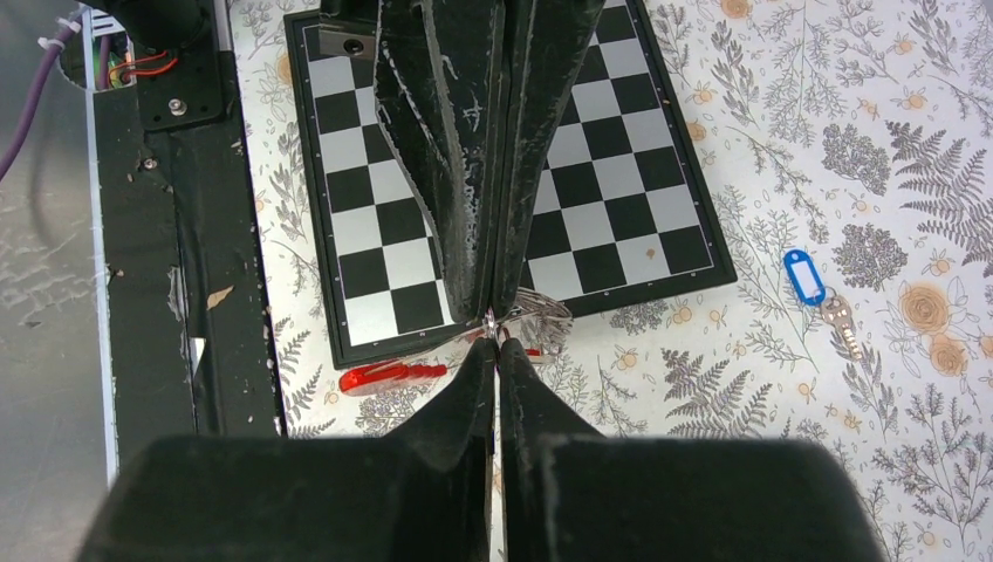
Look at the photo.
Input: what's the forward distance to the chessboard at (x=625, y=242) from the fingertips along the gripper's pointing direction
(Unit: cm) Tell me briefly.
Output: Still 20.2 cm.
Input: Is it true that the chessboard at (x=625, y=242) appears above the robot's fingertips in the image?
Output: Yes.
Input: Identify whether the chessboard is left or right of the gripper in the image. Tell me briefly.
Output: Right, as far as I can tell.
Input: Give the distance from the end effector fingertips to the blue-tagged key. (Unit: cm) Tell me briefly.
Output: About 36.8 cm.
